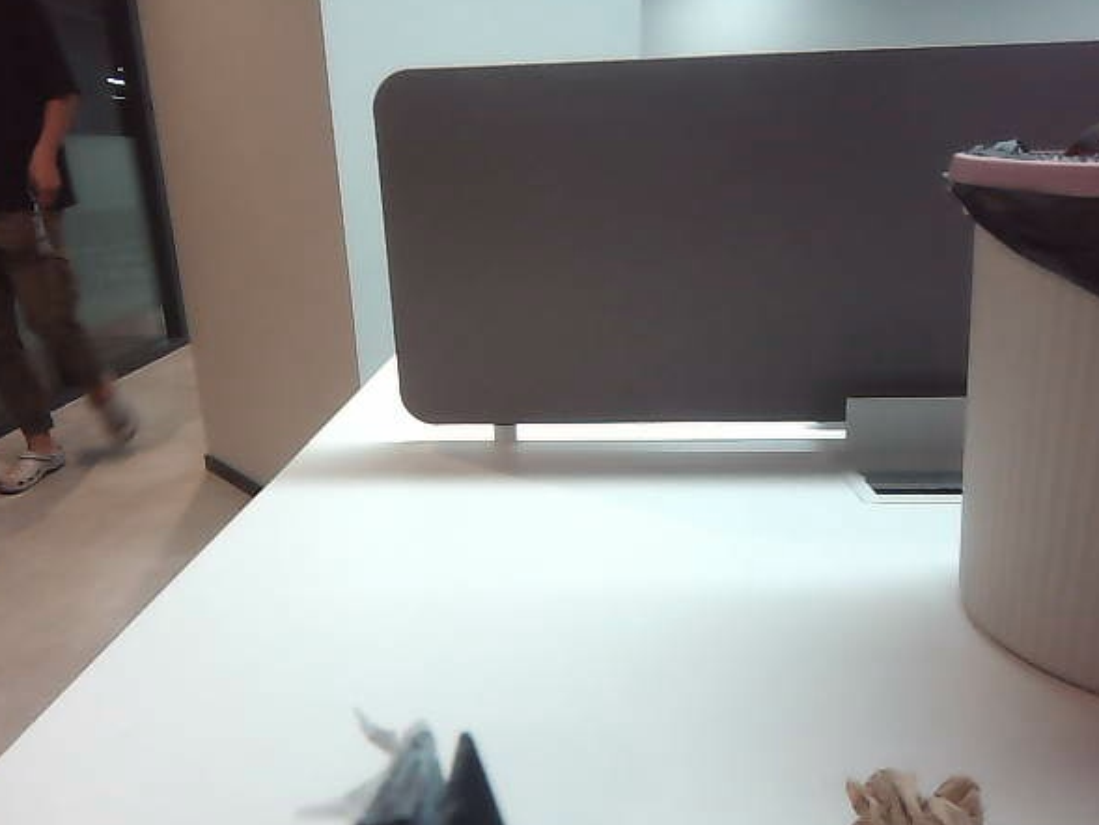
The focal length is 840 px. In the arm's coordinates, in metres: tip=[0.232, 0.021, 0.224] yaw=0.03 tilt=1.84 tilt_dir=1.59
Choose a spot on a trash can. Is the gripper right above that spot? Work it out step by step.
Trash can: pixel (1040, 463)
Where the gripper would land: below the picture
Offset right in the picture ~ 0.263 m
Offset up in the picture ~ 0.327 m
Picture right, in the arm's axes = (cos(yaw), sin(yaw)) = (cos(0.03), sin(0.03)) = (1.000, 0.030)
Picture up, in the arm's axes = (-sin(yaw), cos(yaw)) = (-0.030, 1.000)
Move = offset right * picture right + offset up * picture up = 0.263 * (1.000, 0.030) + 0.327 * (-0.030, 1.000) = (0.253, 0.335) m
Target = tip + move = (0.232, 0.021) + (0.253, 0.335) = (0.485, 0.356) m
Length of the move = sqrt(0.253**2 + 0.335**2) = 0.420 m
Lined up (within 0.02 m)? 0.420 >= 0.02, so no
